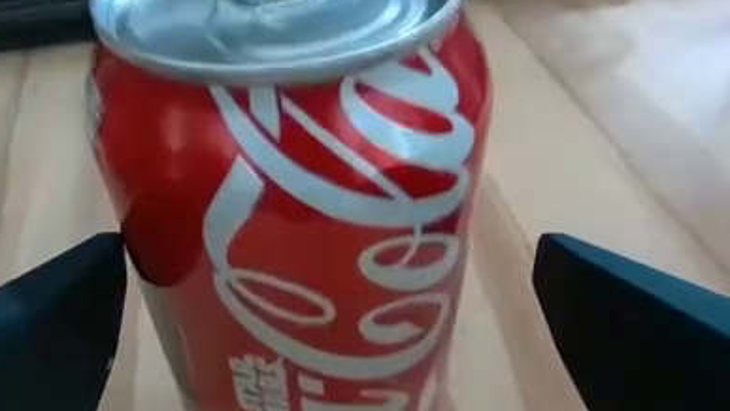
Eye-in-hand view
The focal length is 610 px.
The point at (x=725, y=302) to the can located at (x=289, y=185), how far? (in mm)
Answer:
About 57 millimeters.
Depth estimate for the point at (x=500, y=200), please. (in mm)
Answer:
About 234 millimeters.
